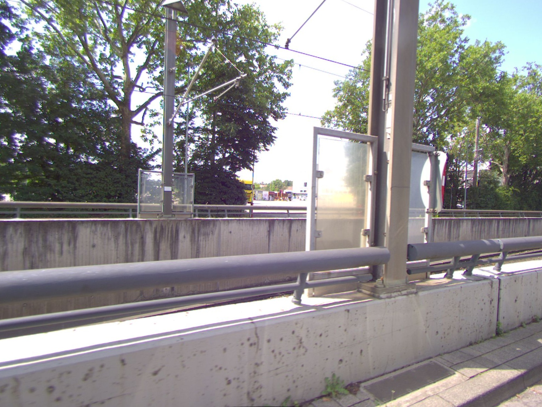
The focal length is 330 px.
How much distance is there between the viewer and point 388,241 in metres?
2.75

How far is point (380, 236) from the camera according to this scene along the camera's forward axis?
9.23ft

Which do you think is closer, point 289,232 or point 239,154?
point 289,232

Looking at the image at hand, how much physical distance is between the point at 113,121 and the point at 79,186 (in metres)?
3.69

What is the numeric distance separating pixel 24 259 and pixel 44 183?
10881 mm

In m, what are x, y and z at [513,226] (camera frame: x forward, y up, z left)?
(20.39, -1.36, -14.82)

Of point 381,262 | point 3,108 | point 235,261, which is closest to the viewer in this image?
point 381,262

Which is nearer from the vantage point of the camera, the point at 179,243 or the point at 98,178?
the point at 179,243

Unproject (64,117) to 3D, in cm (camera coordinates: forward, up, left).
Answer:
(1723, 424, 1067)

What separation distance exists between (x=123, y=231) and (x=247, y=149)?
14.0m

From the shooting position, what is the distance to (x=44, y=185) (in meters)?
16.7

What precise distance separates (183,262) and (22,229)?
12.9 feet

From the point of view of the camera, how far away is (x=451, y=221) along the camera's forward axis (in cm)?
1685

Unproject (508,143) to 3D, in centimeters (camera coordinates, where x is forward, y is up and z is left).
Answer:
(3817, 659, -2706)

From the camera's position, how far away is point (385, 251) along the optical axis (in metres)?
2.75

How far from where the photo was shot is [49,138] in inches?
660

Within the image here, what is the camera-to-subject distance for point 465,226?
1755 cm

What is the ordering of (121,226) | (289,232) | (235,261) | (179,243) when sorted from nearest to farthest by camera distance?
(121,226)
(179,243)
(235,261)
(289,232)

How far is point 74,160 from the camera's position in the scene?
1757cm

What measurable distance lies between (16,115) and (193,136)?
917 centimetres

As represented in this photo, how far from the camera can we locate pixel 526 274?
13.1 feet

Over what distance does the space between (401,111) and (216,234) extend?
817 centimetres

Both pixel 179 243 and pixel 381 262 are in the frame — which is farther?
pixel 179 243
